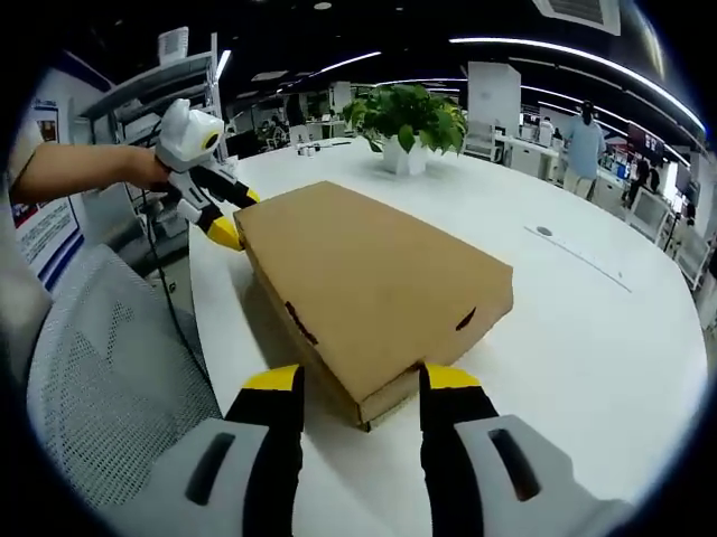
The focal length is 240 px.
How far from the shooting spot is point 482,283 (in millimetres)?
144

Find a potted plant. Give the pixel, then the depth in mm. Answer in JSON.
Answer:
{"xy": [409, 118], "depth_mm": 544}

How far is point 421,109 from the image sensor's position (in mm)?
529

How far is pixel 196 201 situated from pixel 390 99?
54.0 cm

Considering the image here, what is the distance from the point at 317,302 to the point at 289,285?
2.7 centimetres

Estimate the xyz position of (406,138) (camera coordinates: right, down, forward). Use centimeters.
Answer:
(11.8, -32.1, 53.1)

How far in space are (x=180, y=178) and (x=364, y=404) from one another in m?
0.285

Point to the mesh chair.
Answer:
(102,392)

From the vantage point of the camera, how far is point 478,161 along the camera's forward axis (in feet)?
2.944

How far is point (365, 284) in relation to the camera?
0.494ft

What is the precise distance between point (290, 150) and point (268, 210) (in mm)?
1286

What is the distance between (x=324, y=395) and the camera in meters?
0.180

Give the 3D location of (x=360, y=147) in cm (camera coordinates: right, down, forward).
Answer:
(0.2, -63.9, 117.5)

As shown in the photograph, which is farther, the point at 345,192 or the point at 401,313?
the point at 345,192

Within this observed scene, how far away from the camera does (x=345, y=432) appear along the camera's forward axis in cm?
15.3

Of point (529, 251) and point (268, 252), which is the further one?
point (529, 251)

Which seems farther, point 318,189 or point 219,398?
point 318,189

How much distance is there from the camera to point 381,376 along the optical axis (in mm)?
100

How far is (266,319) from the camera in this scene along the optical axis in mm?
253
